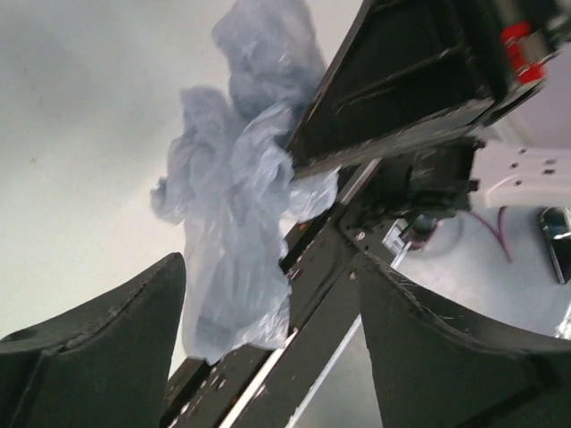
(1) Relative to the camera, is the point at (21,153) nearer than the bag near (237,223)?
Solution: No
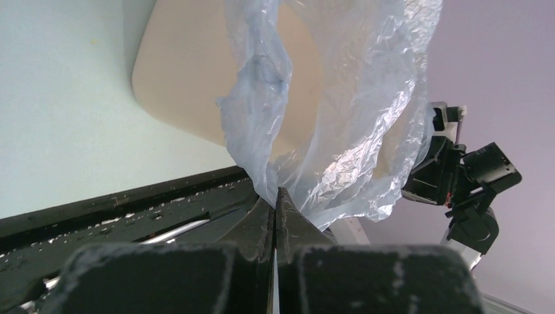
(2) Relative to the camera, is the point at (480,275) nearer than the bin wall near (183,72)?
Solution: No
